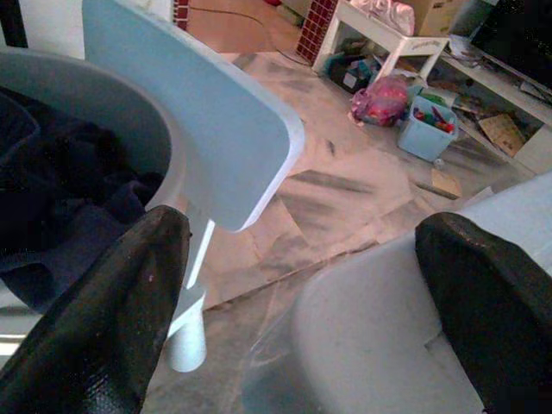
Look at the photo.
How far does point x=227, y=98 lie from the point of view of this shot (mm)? 404 mm
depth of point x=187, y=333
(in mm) 699 mm
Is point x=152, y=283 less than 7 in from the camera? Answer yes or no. yes
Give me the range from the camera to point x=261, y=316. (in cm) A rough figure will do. 93 cm
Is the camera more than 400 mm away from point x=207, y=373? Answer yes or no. yes
